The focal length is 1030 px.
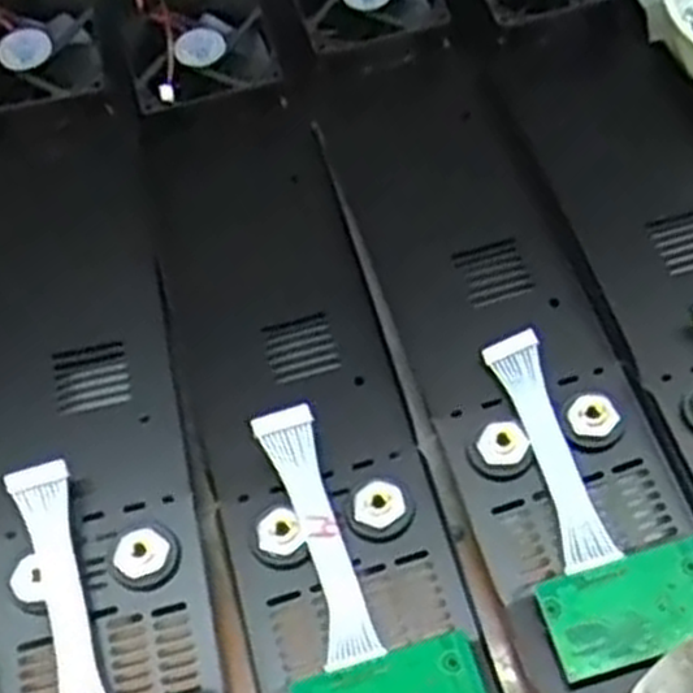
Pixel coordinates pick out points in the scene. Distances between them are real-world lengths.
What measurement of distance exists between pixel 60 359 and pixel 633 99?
34.4 cm

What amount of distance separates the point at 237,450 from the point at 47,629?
0.371 ft

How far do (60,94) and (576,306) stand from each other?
0.293m

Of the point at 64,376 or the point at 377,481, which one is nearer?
the point at 377,481

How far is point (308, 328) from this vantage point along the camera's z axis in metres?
0.524

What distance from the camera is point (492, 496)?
0.460 meters

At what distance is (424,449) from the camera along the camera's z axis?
0.474 metres

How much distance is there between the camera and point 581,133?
0.588m

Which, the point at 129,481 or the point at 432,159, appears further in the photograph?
the point at 432,159

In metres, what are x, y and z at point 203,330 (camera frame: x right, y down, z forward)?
(-0.070, -0.007, 0.520)

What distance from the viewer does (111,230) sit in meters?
0.549

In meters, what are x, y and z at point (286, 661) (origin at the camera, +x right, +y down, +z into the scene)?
(-0.026, 0.134, 0.435)

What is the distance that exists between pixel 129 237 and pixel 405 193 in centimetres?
14.5

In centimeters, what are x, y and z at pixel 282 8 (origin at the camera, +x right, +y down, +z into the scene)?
(-3.5, -19.2, 61.4)

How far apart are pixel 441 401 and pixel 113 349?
0.163 meters

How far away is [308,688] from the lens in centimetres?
41.1

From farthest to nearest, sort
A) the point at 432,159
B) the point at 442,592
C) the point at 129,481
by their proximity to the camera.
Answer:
the point at 432,159 → the point at 129,481 → the point at 442,592

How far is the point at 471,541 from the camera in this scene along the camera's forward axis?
1.494ft

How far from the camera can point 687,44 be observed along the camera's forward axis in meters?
0.553

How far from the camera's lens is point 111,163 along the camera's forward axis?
56.9 centimetres

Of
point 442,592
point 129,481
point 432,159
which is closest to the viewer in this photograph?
point 442,592

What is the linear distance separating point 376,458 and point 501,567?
0.076m
